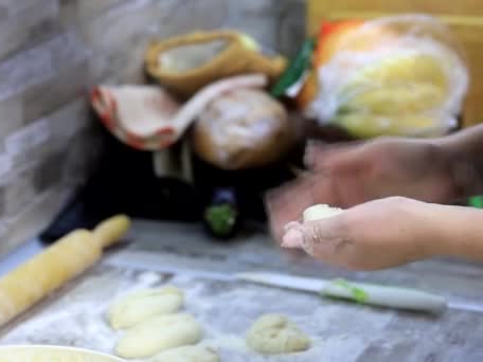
Question: Looking at this photo, what's the depth of the raw dough piece @ (159,336) (cm)? Roughly is fine.
Answer: Around 149 cm.

Question: Sanity check: how long is the small dough ball @ (144,306) really (cm)? Roughly is fine.
Answer: Roughly 8 cm.

Question: Check whether the width of the plastic bag @ (389,78) is under 10 cm.
Answer: No

Question: How far is the kitchen knife from where the picture was taken (cm)? Roughly is fine.
Answer: 159 cm or so.

